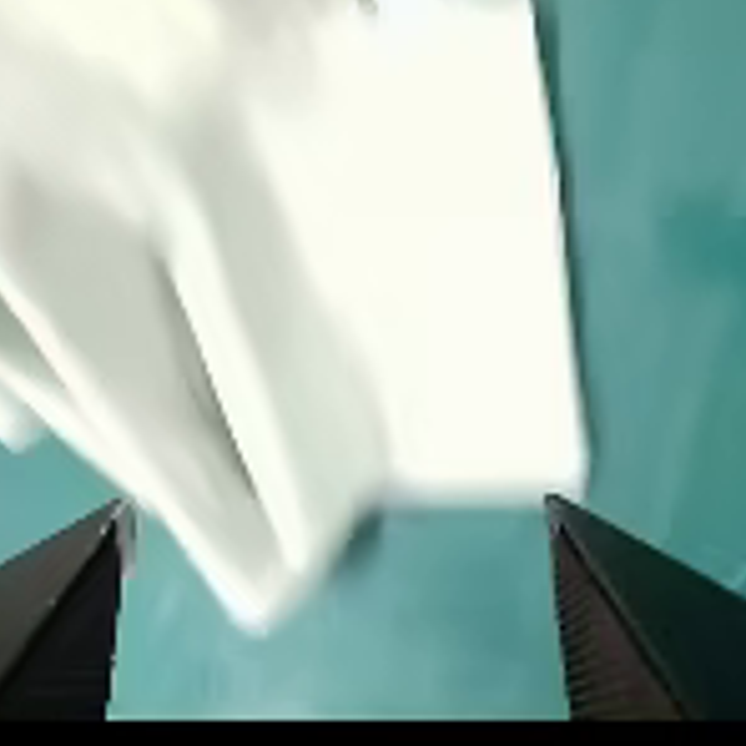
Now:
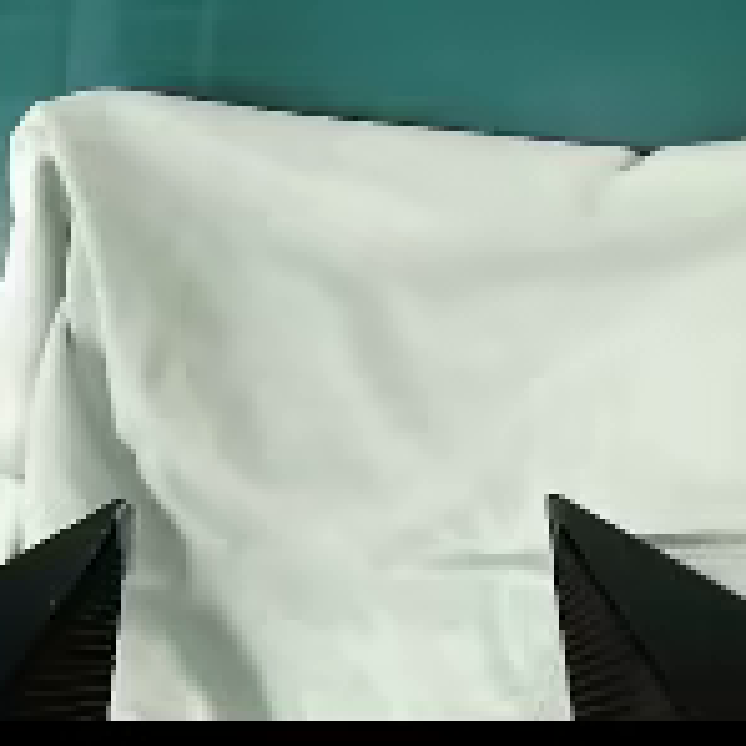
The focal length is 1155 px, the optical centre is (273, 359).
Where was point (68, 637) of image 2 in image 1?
on the gripper
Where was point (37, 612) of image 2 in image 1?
on the gripper
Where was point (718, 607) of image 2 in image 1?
on the gripper
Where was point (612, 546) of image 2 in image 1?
on the gripper
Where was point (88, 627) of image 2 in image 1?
on the gripper
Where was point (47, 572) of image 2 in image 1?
on the gripper
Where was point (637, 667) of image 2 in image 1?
on the gripper
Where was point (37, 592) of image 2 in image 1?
on the gripper
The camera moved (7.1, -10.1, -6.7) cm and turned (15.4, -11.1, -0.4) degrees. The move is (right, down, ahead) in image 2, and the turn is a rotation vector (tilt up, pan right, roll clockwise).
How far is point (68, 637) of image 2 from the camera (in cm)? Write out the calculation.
Same point in image 1: it moves with the camera, so can't triangulate
Depth by eye ≈ 13.8 cm
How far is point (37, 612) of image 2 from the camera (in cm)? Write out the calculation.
Same point in image 1: it moves with the camera, so can't triangulate
Depth by eye ≈ 12.8 cm
